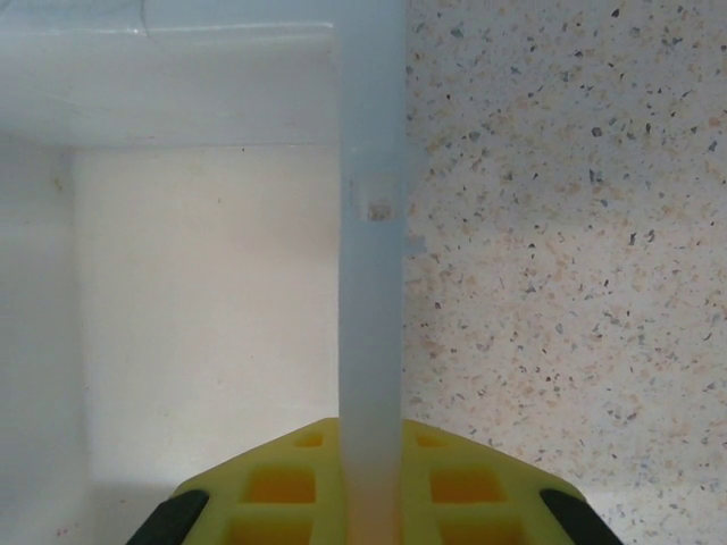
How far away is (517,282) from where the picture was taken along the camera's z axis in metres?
0.156

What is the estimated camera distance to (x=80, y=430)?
6.50 inches

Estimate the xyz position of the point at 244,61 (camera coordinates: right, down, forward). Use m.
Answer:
(-0.023, -0.042, 0.086)

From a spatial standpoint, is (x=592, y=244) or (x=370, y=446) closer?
(x=370, y=446)

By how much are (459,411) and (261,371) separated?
0.238ft

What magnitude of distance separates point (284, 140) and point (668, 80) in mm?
133

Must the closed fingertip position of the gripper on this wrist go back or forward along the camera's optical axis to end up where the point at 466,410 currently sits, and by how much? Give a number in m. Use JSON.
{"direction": "forward", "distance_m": 0.067}

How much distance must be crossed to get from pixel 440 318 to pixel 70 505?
154 mm

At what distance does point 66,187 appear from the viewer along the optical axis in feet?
0.507

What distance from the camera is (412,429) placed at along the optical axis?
83mm

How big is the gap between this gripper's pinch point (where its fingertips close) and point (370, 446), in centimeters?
2.3

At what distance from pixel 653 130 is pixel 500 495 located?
0.145m

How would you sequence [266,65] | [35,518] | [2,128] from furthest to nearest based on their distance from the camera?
[35,518]
[2,128]
[266,65]

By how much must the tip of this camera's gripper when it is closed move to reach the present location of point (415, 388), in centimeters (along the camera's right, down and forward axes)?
(1.6, 0.5, 6.6)

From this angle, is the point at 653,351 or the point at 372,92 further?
the point at 653,351

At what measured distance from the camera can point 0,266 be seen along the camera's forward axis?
0.141 meters

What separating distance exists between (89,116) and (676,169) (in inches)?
7.40

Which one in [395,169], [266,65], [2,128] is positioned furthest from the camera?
[2,128]

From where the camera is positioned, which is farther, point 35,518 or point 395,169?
point 35,518

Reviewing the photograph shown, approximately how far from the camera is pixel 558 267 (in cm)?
15.6

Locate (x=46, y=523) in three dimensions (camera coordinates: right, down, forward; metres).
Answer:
(-0.115, 0.089, 0.158)

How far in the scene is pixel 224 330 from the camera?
159mm

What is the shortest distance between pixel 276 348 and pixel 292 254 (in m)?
0.034

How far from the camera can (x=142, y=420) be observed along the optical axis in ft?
0.543

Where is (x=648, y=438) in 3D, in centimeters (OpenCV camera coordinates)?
(10.3, 5.9, 16.1)

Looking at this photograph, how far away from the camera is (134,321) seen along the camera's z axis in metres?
0.161

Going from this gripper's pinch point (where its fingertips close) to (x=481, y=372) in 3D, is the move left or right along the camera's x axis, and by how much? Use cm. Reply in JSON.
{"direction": "right", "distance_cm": 4.0}
